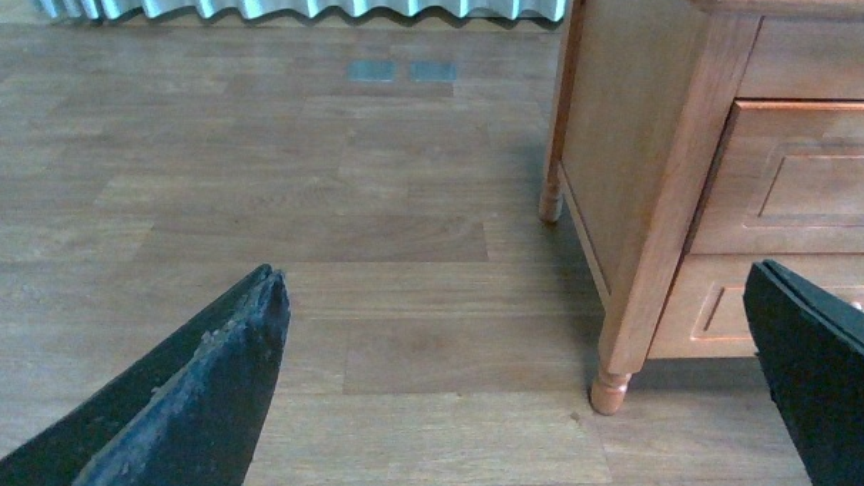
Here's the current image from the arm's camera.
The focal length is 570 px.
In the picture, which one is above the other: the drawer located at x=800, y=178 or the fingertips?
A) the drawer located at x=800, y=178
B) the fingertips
A
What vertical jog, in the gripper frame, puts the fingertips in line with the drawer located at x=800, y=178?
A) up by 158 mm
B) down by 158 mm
B
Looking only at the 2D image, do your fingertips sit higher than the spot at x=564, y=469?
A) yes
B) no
A
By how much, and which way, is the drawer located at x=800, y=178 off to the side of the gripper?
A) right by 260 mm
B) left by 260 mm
A
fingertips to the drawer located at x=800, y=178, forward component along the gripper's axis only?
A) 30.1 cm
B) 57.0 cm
A
